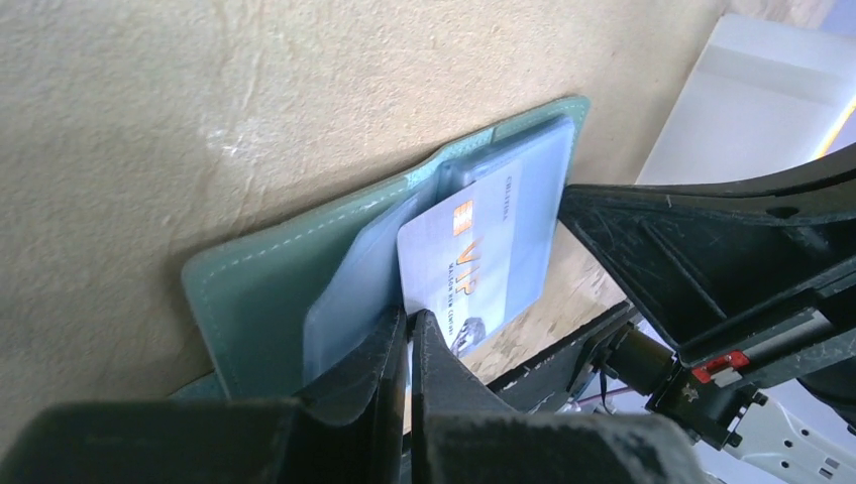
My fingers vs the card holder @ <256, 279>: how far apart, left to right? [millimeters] left: 34 millimetres
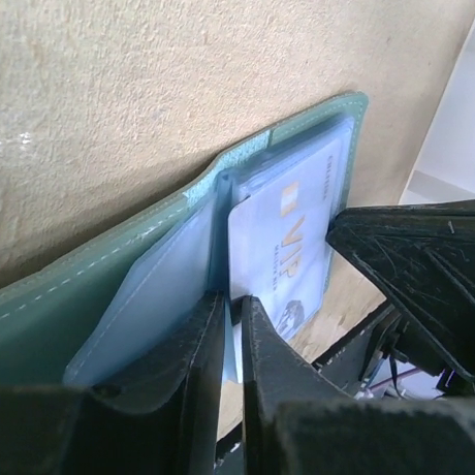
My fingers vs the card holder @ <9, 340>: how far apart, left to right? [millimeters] left: 38 millimetres
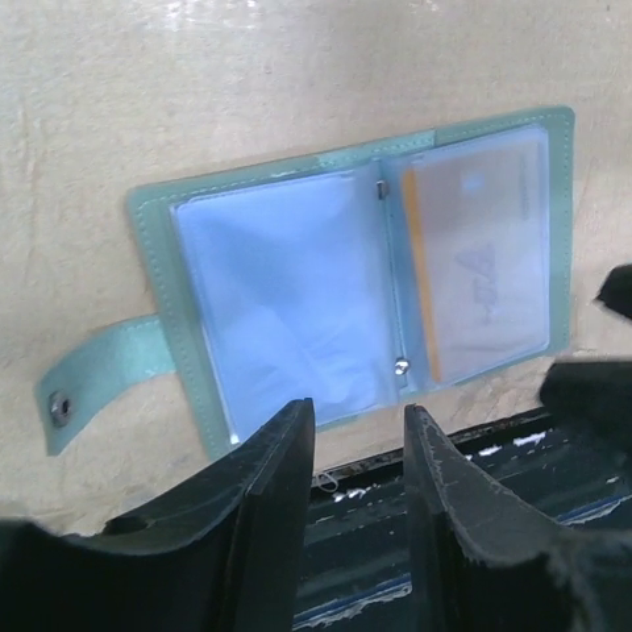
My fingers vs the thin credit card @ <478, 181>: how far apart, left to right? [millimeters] right: 42 millimetres
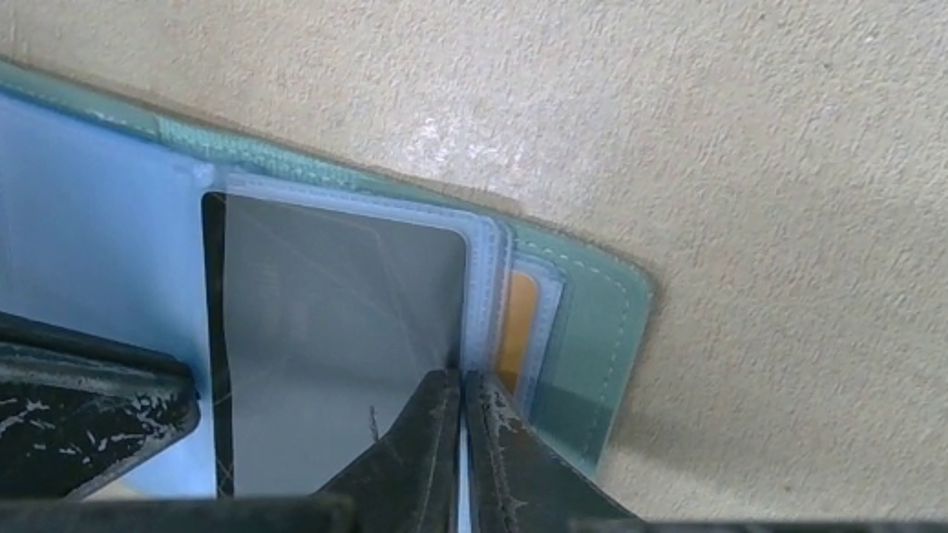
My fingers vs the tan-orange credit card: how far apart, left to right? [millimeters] right: 10 millimetres
